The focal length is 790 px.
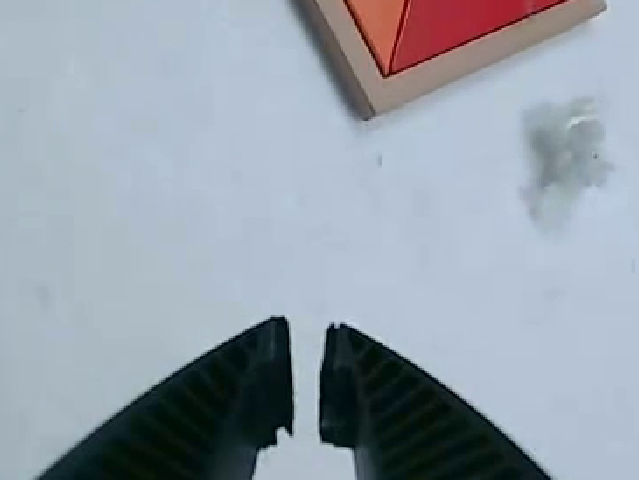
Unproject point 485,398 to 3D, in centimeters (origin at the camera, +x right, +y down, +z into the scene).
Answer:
(5.7, 5.5, 27.2)

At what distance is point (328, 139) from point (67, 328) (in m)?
0.10

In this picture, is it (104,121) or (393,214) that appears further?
(393,214)

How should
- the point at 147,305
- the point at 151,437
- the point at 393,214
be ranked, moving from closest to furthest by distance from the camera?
the point at 151,437 → the point at 147,305 → the point at 393,214

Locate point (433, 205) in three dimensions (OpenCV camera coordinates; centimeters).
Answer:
(4.1, -1.2, 28.0)

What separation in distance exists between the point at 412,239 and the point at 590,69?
0.12 meters

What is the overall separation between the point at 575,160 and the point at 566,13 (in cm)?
6.3

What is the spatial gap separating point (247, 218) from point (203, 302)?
3.0cm

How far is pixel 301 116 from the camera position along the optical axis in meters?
0.27

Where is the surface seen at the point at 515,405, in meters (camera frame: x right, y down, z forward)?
(0.069, 0.058, 0.276)

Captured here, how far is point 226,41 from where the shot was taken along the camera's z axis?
0.26 meters

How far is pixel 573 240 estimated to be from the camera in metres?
0.30

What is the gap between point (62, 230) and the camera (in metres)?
0.23

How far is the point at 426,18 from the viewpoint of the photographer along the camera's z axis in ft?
0.93

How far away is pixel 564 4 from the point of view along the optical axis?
31.2cm

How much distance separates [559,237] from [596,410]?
0.07 m

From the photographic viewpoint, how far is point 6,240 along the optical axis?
0.724 feet

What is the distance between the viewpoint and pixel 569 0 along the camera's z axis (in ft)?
1.03

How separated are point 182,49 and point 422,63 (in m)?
0.09

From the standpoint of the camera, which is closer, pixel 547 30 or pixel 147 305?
pixel 147 305

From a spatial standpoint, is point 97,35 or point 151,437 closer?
point 151,437

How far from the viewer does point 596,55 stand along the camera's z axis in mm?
329

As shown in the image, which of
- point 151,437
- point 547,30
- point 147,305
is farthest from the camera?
point 547,30
